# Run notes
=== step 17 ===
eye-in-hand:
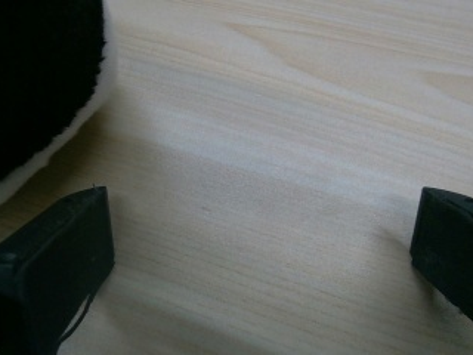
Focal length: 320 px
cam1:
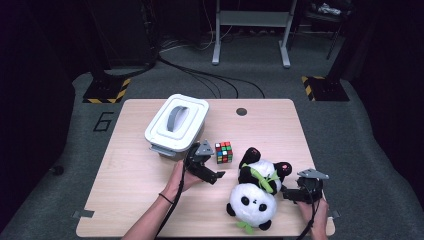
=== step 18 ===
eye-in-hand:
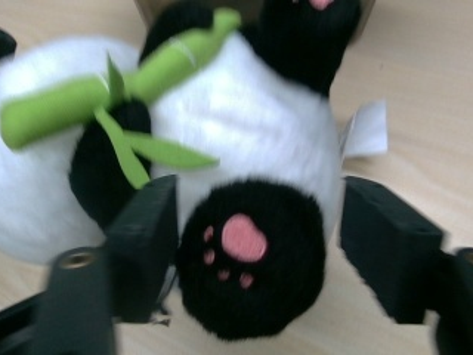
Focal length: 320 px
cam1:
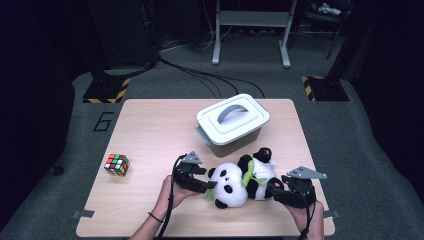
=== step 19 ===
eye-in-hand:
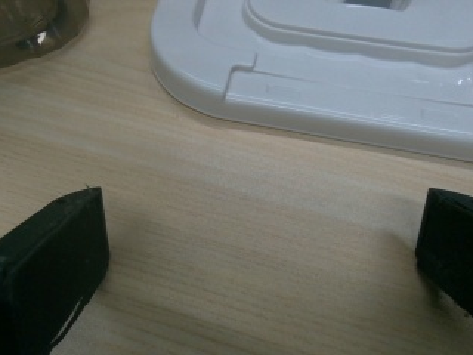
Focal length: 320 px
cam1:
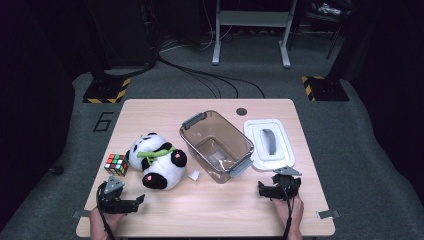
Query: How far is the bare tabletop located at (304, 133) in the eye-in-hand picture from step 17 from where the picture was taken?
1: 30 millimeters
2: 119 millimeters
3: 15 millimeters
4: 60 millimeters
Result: 2
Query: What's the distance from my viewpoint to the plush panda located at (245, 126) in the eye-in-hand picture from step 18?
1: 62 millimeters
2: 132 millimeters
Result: 2
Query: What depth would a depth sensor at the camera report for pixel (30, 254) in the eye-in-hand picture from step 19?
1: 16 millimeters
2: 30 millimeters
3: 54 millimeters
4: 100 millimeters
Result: 3
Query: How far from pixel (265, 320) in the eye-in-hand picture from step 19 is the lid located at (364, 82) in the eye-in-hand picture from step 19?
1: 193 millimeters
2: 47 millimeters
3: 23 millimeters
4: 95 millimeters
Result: 4
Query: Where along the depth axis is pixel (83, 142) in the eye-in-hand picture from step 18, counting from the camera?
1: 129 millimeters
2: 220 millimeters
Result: 1
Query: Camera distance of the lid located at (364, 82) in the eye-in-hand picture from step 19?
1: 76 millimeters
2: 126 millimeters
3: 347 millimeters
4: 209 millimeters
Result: 2
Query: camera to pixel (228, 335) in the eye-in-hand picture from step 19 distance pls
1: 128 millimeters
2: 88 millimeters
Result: 2
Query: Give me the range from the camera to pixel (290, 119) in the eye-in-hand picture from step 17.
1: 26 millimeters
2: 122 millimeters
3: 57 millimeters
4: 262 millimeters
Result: 2
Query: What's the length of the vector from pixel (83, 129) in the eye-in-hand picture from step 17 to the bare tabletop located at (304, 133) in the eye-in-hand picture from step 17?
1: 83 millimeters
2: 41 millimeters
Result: 1
